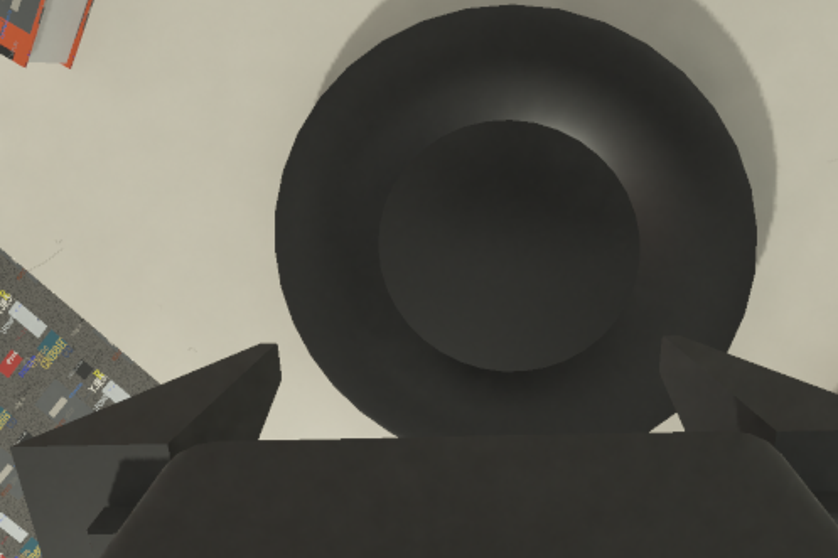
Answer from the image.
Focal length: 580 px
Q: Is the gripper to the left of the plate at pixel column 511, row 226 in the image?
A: Yes.
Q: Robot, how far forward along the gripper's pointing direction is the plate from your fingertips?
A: 99 mm.
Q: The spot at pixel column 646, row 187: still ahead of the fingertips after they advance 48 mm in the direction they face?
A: Yes.
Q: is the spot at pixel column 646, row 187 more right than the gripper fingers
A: Yes.
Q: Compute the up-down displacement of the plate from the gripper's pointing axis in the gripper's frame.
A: Up 6 mm.
